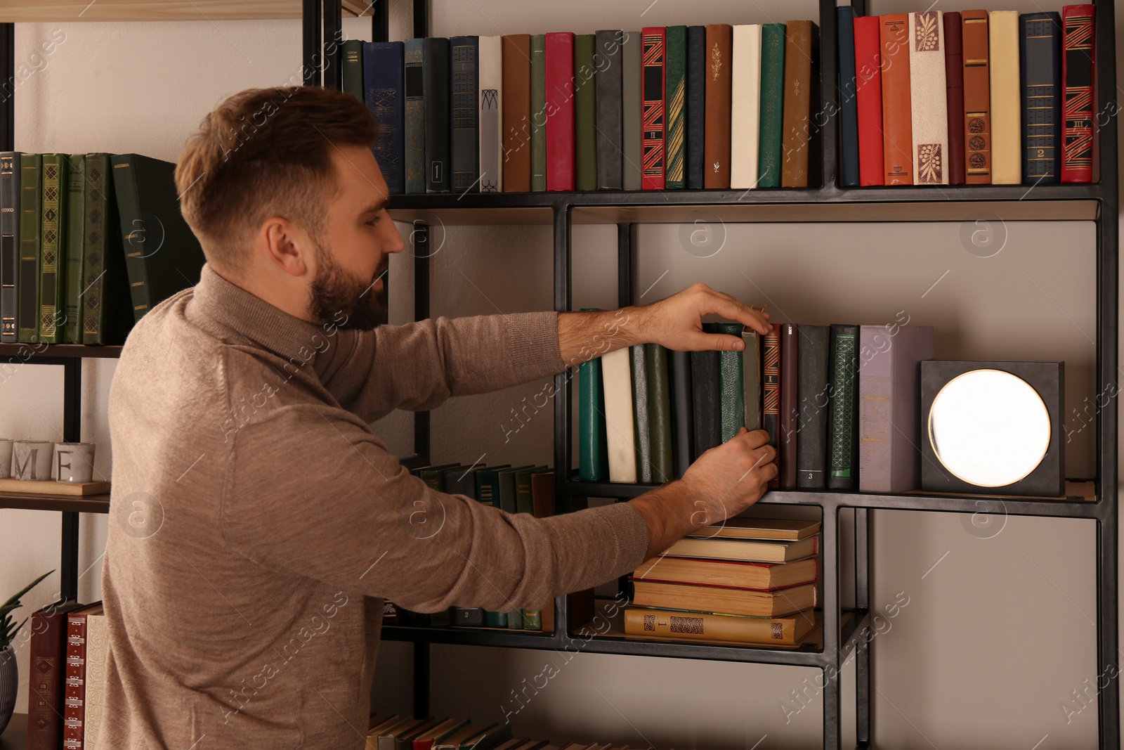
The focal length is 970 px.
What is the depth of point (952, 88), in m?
1.268
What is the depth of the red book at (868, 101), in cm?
129.3
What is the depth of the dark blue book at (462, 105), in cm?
145.5
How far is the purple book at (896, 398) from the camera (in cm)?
131.2
